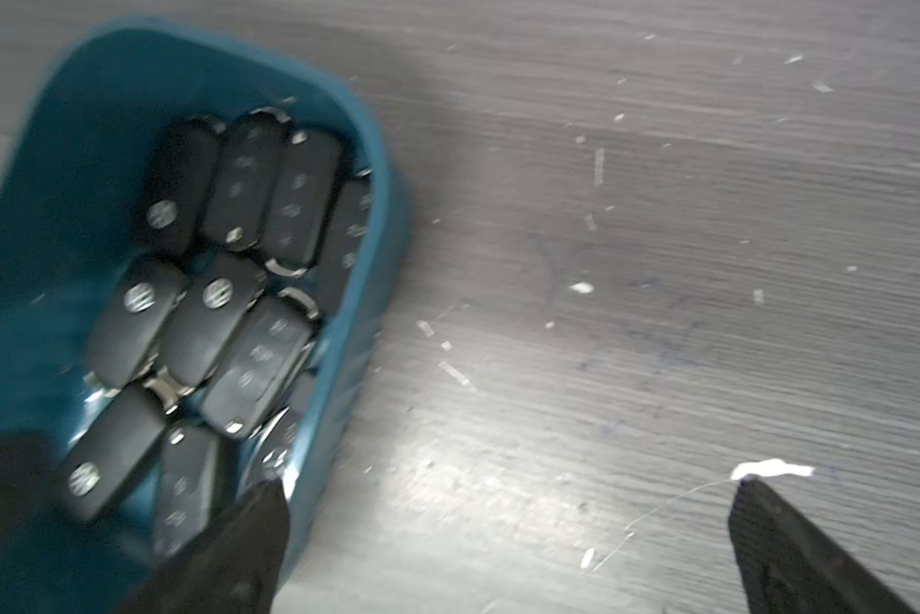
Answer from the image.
1. Sideways move to line up with the black plastic car key fob near [225, 289], please.
A) left by 14.5 centimetres
B) right by 14.5 centimetres
A
2. how much further forward from fingertips to the black plastic car key fob near [225, 289]
A) 20.7 centimetres
B) 12.4 centimetres
C) 34.6 centimetres
B
